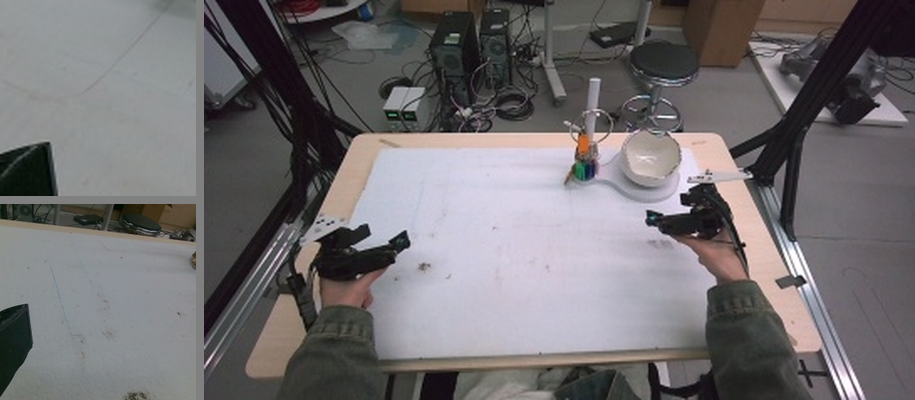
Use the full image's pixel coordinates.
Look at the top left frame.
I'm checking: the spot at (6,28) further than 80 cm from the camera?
no

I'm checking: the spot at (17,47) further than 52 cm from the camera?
no

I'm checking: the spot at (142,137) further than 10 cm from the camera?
yes

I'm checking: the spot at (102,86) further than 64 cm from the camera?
no

